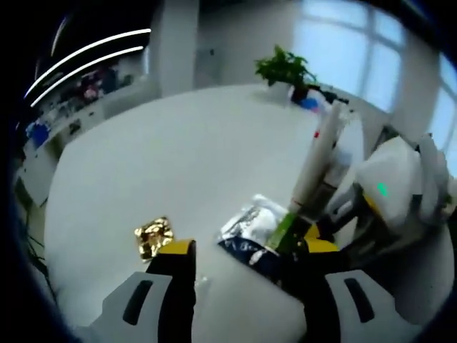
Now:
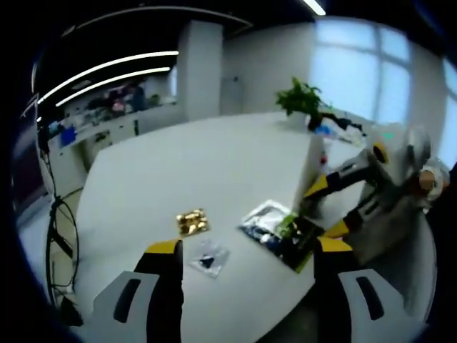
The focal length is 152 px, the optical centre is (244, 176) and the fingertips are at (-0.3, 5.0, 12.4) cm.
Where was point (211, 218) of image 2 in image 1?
[178, 230]
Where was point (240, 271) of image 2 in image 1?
[227, 309]
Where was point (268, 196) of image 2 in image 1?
[253, 192]
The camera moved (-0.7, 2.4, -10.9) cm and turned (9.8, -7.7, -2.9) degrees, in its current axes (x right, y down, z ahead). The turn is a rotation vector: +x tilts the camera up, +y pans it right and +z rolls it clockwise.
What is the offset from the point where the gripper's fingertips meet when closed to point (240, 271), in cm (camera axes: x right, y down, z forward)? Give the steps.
In image 1: (227, 309)
Lens distortion: too large to triangulate
Depth by eye ≈ 21.2 cm
Right of the camera ≈ -0.6 cm
Down from the camera ≈ 15.6 cm
From the fingertips = (right, down, depth) − fingertips = (-0.6, 15.6, 21.2) − (-0.3, 5.0, 12.4) = (-0.3, 10.6, 8.8) cm
Between the fingers? no
